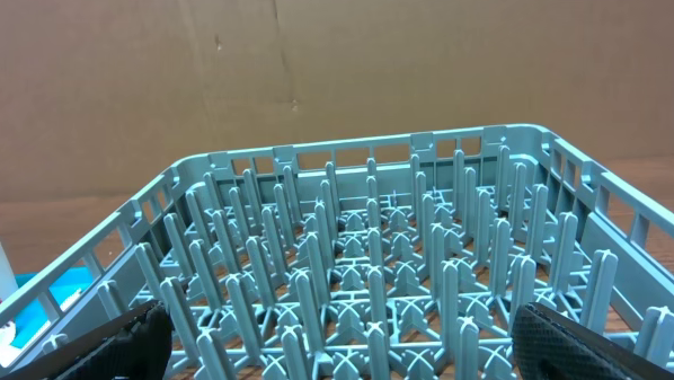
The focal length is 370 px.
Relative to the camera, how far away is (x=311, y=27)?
0.531 meters

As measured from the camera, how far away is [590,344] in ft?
0.224

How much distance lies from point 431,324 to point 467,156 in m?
0.247

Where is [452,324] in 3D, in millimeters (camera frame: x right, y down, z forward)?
(88, 102, 276)

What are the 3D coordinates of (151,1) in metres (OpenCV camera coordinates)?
(-0.277, -0.281, 0.542)

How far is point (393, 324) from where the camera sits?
319mm

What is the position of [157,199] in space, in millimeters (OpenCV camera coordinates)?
(-220, 11, 450)

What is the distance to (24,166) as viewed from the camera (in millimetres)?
707

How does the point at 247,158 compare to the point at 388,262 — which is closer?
the point at 388,262

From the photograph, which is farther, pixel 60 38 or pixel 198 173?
pixel 60 38

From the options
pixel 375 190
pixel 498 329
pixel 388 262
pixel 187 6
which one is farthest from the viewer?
pixel 187 6

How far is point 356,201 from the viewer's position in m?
0.515

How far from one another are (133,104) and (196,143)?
0.398 feet

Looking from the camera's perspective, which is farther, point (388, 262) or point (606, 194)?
point (388, 262)

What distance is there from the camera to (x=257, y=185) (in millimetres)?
498

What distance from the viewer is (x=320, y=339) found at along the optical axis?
29.1 cm

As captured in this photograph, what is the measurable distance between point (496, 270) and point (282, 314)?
0.199 metres

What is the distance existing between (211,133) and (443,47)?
0.398 m

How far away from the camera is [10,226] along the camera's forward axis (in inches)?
24.96

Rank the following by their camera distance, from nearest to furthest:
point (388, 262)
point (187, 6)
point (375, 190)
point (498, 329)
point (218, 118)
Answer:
point (498, 329) → point (388, 262) → point (375, 190) → point (187, 6) → point (218, 118)

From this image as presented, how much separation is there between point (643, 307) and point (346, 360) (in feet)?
0.774

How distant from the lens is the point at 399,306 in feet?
1.097

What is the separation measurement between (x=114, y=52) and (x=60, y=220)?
30.0 cm
